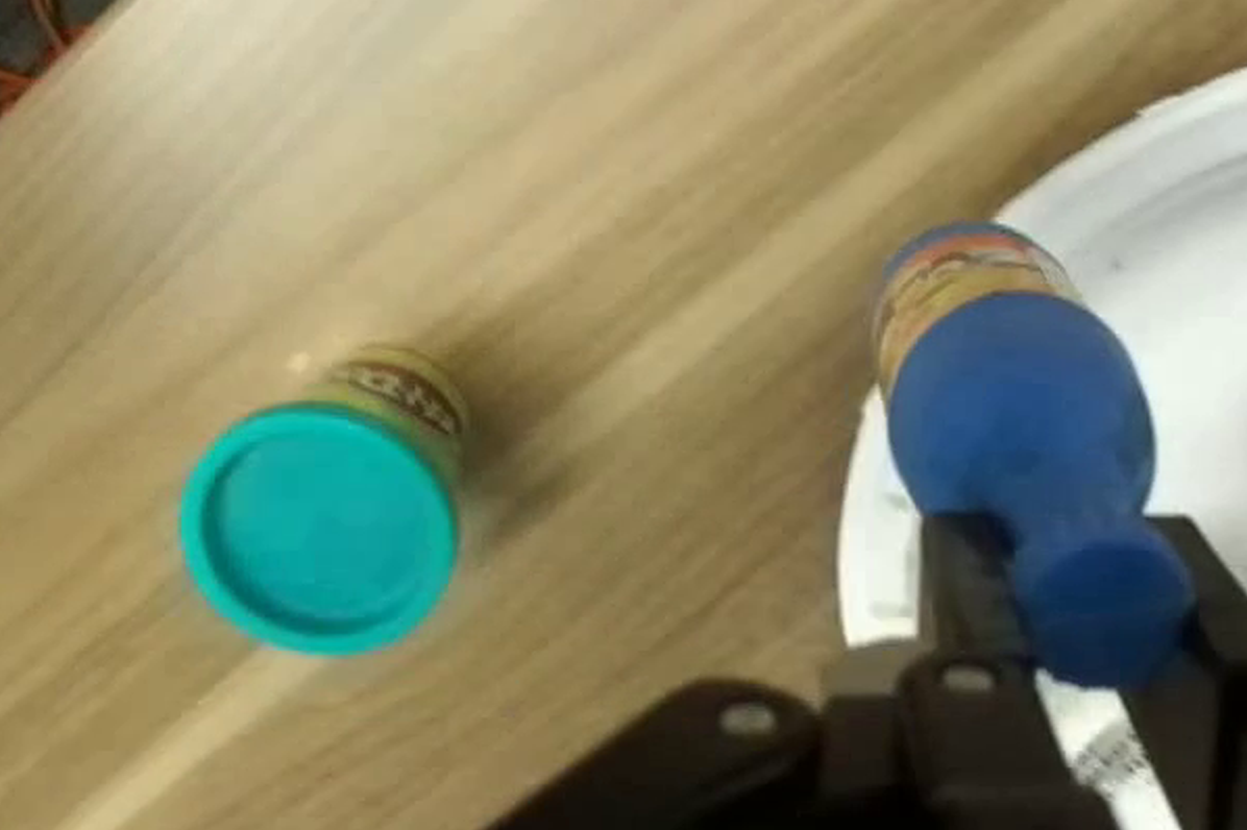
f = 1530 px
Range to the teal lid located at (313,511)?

approx. 28.7 cm

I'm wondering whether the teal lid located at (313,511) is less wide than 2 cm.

no

